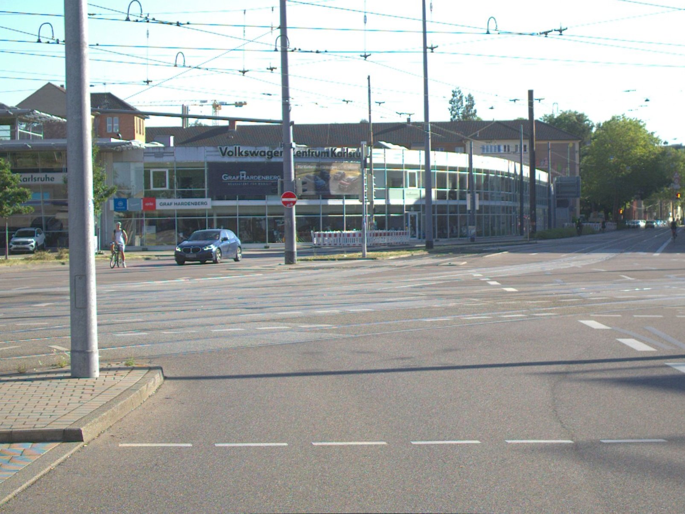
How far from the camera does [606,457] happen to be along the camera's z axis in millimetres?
10123

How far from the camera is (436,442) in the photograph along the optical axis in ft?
35.4

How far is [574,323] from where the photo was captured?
22.2 meters

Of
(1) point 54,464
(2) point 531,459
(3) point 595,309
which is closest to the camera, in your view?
(1) point 54,464

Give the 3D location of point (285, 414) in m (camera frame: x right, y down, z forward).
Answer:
(-0.48, 1.30, 12.23)

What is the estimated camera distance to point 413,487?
8878 mm

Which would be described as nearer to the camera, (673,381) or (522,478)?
(522,478)

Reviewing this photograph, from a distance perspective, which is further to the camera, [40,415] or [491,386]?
[491,386]

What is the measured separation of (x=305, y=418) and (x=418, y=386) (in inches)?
104

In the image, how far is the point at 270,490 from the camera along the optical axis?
8670mm

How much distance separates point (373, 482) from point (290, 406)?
390 centimetres

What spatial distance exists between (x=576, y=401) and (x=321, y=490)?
16.9 feet

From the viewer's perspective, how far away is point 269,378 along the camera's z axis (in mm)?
15064

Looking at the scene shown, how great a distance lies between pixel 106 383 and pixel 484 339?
7352 millimetres

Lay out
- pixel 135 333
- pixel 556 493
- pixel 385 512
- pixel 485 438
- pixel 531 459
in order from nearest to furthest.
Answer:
pixel 385 512 → pixel 556 493 → pixel 531 459 → pixel 485 438 → pixel 135 333

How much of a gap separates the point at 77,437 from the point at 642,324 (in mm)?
13398

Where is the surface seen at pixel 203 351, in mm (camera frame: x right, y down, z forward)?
(-1704, 1146, 18032)

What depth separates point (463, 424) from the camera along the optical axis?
1179 cm

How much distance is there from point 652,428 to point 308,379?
4.51m

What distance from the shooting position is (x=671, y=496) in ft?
28.3

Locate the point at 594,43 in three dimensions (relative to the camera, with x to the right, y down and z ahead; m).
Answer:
(5.54, -4.68, 32.21)

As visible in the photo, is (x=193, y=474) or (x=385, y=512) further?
(x=193, y=474)

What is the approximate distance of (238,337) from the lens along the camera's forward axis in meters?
20.2
